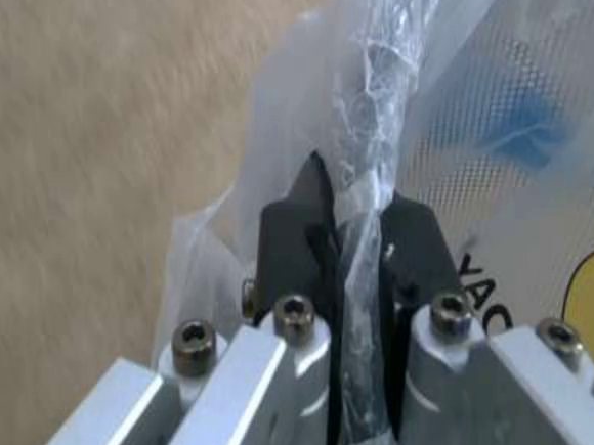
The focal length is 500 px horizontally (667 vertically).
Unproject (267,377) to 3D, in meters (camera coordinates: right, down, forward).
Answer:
(-0.005, 0.018, 0.079)

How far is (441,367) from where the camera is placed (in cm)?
9.1

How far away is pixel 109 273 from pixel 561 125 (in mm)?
344

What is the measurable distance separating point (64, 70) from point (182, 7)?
0.126 meters

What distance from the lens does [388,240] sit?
11.2 cm

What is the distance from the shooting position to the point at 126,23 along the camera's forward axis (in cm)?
45.7

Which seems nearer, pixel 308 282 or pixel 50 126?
pixel 308 282

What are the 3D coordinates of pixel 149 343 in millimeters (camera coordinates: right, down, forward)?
(-125, 76, 420)

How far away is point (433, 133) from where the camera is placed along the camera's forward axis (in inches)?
8.25

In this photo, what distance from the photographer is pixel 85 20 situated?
438mm

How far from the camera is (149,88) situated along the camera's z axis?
457 millimetres

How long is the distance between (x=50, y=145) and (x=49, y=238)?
0.060 m

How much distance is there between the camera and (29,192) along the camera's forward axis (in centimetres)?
39.2

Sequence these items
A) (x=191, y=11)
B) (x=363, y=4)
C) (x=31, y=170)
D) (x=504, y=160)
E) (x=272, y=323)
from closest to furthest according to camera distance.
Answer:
(x=272, y=323), (x=363, y=4), (x=504, y=160), (x=31, y=170), (x=191, y=11)

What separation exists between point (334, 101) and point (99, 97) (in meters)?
0.367

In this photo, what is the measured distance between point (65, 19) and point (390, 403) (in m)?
0.426

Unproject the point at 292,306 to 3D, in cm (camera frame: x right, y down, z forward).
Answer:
(-0.1, 1.2, 9.7)

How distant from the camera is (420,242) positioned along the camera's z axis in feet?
0.365

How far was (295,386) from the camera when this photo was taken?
8.9 centimetres

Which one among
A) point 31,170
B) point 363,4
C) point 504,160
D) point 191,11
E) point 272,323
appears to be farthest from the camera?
point 191,11

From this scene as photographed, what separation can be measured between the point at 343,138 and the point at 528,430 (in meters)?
0.062

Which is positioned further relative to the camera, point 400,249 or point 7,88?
point 7,88

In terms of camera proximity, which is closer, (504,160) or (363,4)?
(363,4)
